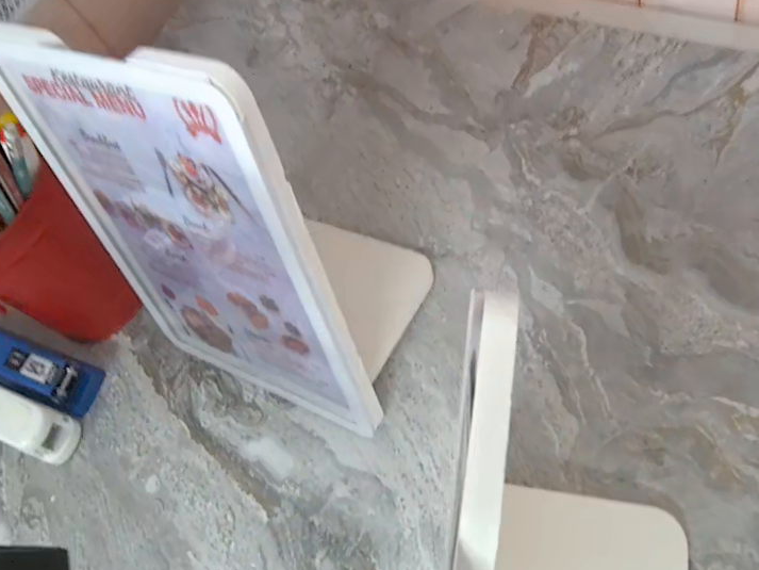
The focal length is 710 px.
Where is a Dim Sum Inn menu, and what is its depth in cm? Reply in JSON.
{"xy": [149, 132], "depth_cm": 29.4}
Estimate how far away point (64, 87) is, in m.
0.309
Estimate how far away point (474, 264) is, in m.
0.434
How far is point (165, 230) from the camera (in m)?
0.352
